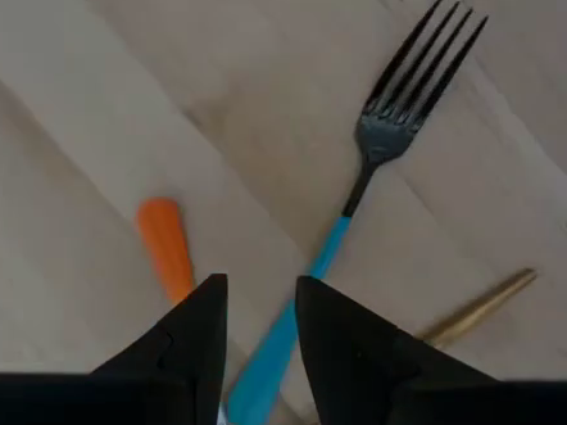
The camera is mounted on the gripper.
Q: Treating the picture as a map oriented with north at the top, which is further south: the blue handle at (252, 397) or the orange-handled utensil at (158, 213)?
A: the blue handle
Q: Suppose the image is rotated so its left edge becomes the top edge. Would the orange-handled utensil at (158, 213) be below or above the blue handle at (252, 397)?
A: above
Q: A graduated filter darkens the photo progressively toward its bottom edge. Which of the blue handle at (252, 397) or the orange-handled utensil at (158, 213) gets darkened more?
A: the blue handle
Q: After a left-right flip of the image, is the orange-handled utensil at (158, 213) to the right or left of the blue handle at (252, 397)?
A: right
